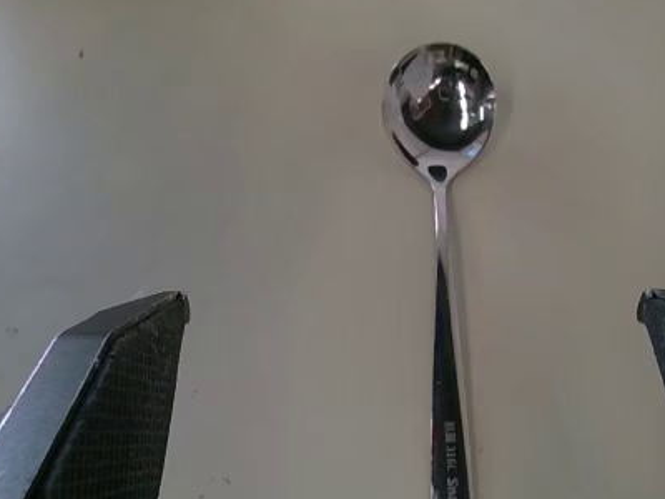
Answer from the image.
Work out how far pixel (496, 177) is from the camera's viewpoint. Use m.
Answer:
0.248
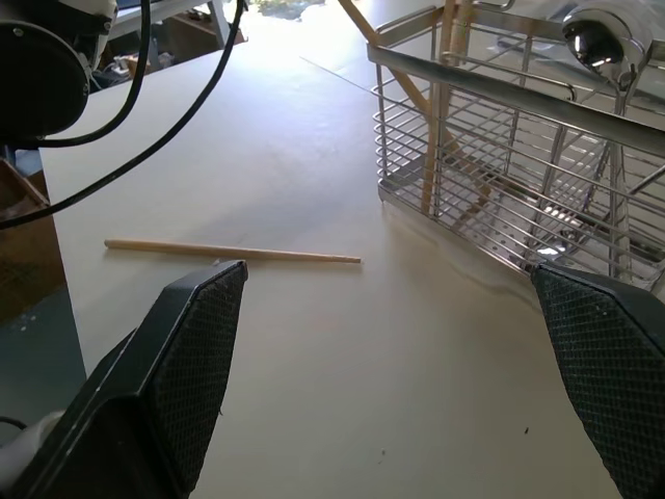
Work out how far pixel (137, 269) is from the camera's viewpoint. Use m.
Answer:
0.347
